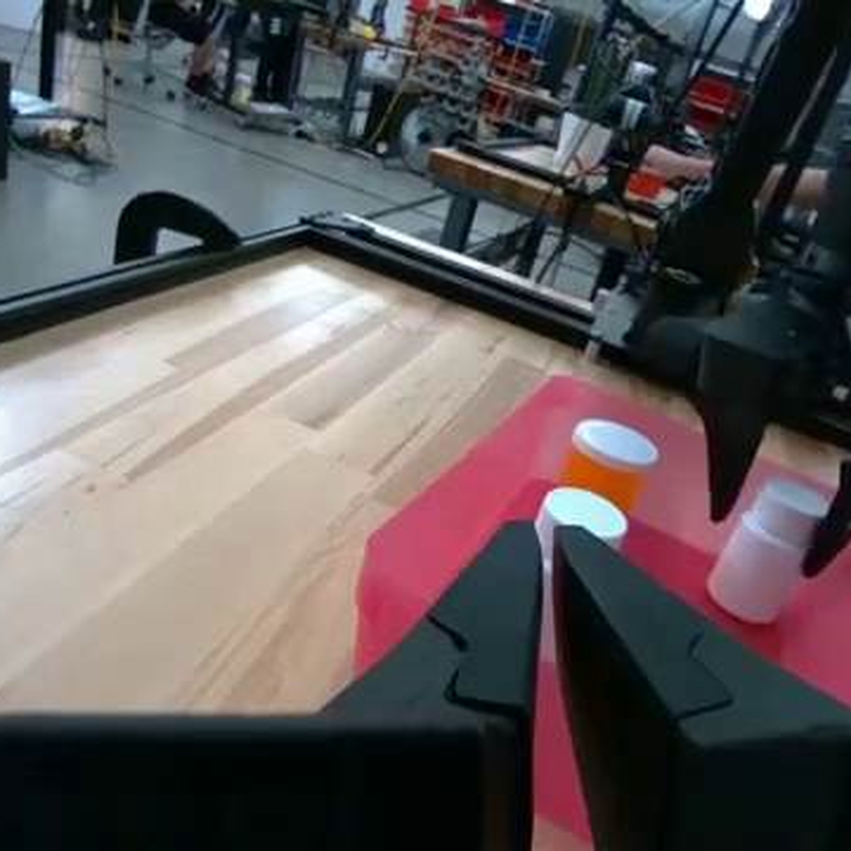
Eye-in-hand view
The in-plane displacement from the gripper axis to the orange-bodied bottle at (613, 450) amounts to 54 millimeters to the right and 84 millimeters down.
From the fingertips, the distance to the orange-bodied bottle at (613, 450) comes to 282 millimeters.
